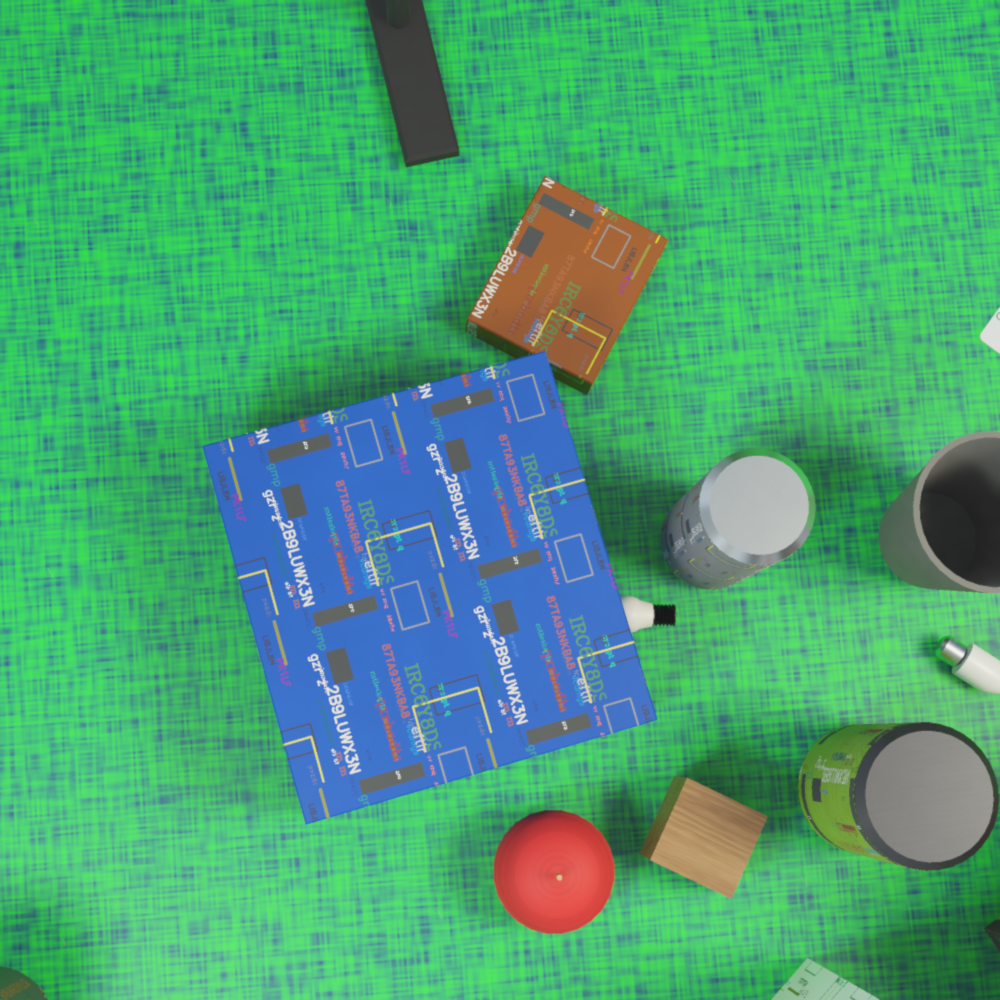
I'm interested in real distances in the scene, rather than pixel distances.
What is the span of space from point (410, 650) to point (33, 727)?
215 mm

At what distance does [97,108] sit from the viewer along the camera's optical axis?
88.7 cm

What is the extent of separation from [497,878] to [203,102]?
1.451 ft

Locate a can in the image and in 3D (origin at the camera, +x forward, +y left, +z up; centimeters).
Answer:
(738, 520), at (73.3, -10.7, -0.9)

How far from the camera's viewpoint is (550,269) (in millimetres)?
855

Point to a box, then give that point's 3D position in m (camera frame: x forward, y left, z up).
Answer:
(427, 586), at (0.772, 0.034, -0.041)

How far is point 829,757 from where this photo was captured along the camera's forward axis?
79.7cm

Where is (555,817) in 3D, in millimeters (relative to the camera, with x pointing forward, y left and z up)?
(802, -27, -156)

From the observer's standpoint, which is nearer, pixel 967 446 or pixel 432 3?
pixel 967 446

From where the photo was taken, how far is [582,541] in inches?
30.62

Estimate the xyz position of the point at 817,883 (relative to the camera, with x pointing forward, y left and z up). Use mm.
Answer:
(843, -164, -198)

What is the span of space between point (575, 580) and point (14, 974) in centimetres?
33.9

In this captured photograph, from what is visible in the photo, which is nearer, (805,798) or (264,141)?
(805,798)

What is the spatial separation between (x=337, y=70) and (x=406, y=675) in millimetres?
347

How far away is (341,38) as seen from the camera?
0.90 m

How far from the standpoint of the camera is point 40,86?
0.89 metres

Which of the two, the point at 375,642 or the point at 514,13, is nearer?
the point at 375,642

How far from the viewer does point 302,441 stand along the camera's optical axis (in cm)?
77.9

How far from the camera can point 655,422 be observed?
87.5cm
